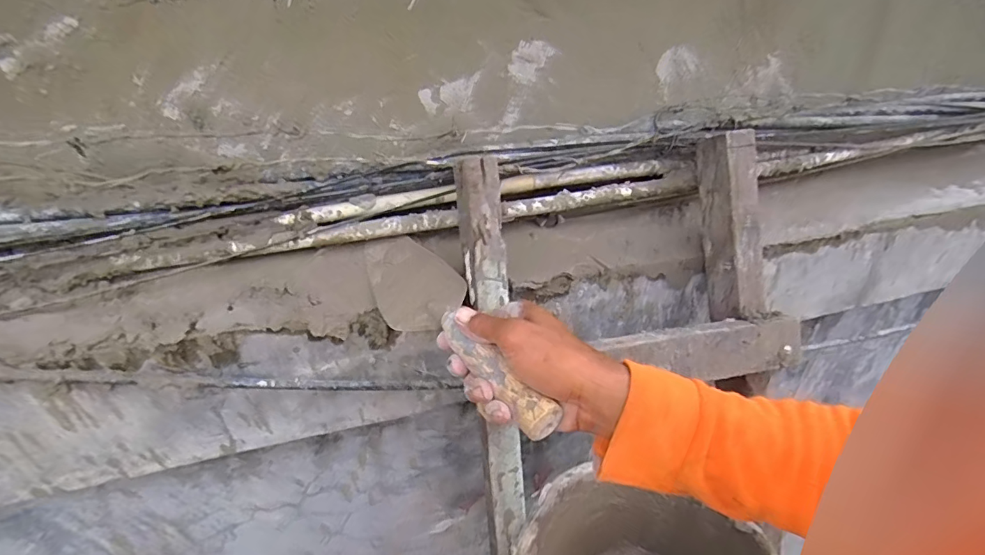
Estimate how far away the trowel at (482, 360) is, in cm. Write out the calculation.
Edges: (365, 253), (562, 413)
Real size ≈ 24.4 cm
Size in the image = sqrt((562 - 365)^2 + (413 - 253)^2) = 254 px
Focal length ≈ 480 px
Distance = focal length * real size / size in the image = 480 * 24.4 / 254 = 46.1 cm
